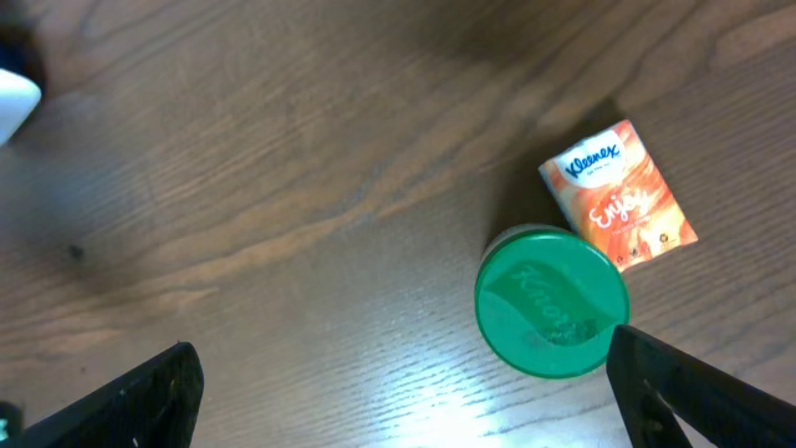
The sideways and vertical offset from the gripper's axis to the orange Kleenex pack is 4 inches right and 0 inches up.
The sideways correction needed to align the end effector with the green lid is 3 inches right.
Along where the gripper points, the separation between its tips and the orange Kleenex pack is 5 inches.
The distance from the camera to the green lid is 7 inches.
